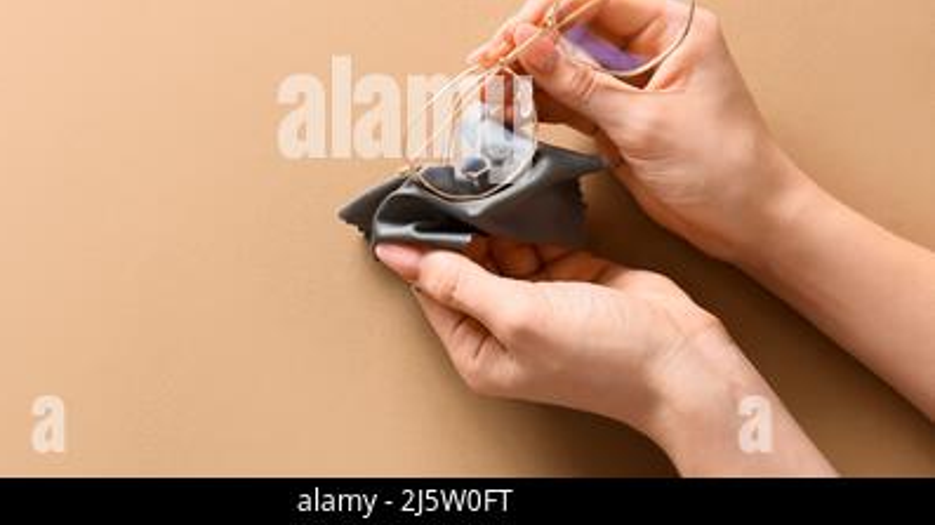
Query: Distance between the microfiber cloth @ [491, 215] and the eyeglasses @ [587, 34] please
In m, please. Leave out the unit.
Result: 0.085
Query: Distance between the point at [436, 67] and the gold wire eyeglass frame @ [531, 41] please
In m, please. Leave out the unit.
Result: 0.060
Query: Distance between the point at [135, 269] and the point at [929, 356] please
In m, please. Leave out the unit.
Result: 0.324
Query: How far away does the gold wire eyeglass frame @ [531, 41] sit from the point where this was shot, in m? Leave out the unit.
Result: 0.621
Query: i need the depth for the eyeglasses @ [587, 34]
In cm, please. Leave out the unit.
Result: 64.0
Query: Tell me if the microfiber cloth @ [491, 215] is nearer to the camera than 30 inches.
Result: yes
